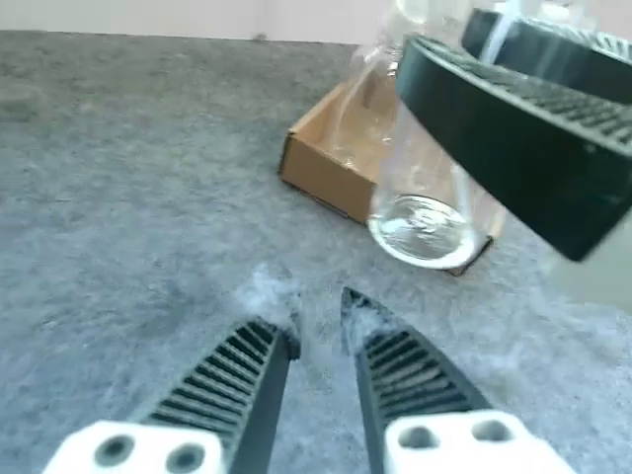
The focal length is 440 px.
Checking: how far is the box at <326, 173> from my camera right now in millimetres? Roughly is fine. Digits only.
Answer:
300
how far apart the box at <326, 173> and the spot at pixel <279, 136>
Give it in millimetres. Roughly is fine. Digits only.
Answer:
97
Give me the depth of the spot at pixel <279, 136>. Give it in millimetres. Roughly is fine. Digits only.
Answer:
378
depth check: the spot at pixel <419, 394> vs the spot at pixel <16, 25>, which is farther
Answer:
spot at pixel <16, 25>
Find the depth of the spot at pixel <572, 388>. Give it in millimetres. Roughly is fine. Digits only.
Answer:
274
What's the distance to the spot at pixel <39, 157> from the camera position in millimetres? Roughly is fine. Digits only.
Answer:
289
